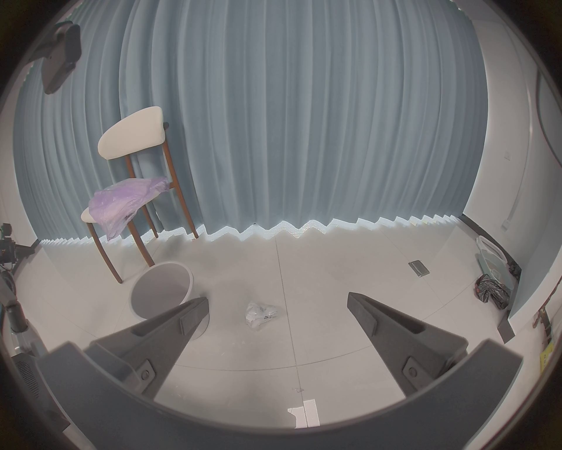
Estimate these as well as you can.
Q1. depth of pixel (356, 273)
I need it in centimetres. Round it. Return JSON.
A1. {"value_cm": 70}

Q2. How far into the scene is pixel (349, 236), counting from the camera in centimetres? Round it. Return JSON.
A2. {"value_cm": 96}

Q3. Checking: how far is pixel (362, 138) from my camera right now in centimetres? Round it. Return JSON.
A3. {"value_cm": 73}

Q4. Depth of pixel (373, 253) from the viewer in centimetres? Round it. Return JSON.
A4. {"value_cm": 81}

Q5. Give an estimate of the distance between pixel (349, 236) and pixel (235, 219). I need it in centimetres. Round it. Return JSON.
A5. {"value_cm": 75}

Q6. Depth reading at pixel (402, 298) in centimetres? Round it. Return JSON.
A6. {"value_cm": 55}

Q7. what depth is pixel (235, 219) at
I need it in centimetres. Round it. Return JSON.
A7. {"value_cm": 91}

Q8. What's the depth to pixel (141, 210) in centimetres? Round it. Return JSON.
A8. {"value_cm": 83}

